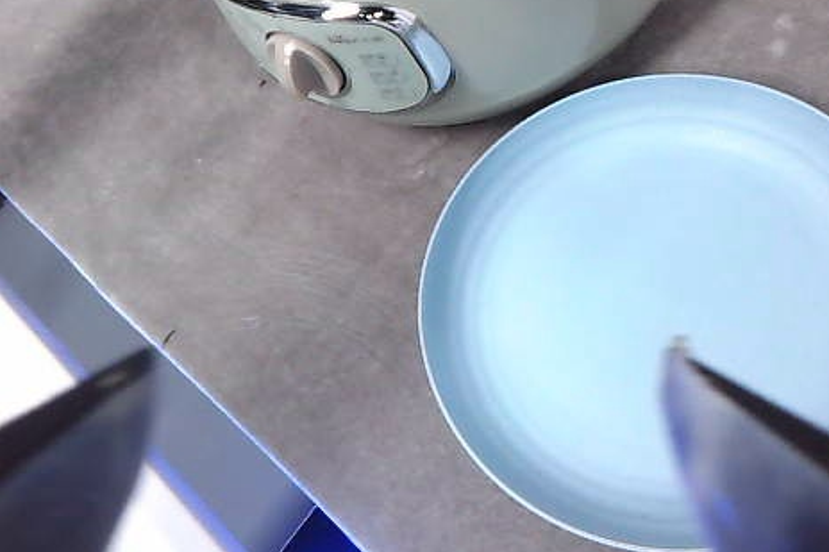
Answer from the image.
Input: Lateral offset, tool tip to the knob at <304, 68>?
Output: left 1.9 in
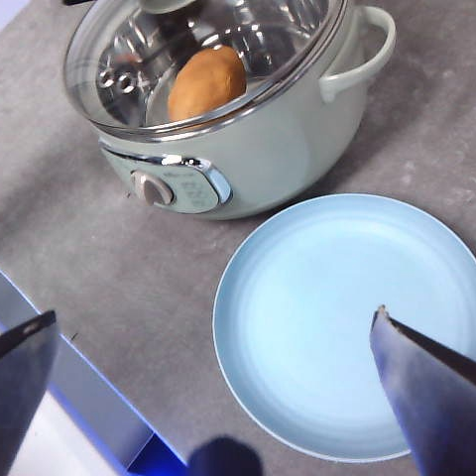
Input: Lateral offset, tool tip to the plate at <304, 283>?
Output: right 2.9 in
